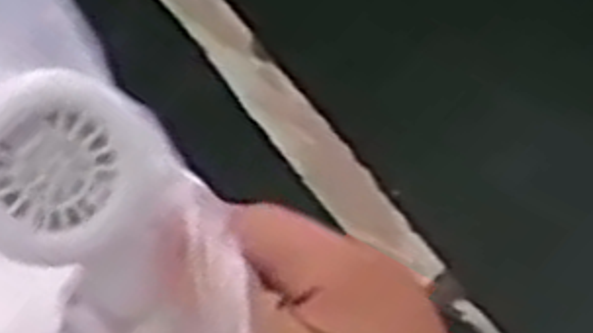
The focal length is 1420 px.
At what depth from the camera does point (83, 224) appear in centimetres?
41.3

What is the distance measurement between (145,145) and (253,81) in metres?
0.257

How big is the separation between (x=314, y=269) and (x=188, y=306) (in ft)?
0.130

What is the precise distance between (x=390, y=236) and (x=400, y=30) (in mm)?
121

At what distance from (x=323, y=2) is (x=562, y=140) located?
0.135m

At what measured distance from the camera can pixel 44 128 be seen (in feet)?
1.334

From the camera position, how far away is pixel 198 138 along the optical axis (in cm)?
65.7

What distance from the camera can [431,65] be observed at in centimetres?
70.1

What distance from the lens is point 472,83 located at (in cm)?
70.0

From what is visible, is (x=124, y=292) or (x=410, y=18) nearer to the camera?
(x=124, y=292)

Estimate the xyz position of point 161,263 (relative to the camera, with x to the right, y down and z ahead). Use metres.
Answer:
(-0.040, 0.029, 0.421)

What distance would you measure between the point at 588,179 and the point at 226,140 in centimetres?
18.3

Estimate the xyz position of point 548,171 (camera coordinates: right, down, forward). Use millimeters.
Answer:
(124, 2, 706)

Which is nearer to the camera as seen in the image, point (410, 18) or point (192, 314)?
point (192, 314)

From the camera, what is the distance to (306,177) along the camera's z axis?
652mm

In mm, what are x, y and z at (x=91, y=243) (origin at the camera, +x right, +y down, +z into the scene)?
(-60, 23, 415)

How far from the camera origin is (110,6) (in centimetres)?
68.9

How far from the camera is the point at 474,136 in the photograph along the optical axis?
0.709m

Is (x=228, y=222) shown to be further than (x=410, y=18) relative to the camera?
No

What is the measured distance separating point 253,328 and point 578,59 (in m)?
0.349

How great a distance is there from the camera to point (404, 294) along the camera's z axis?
44.5 centimetres
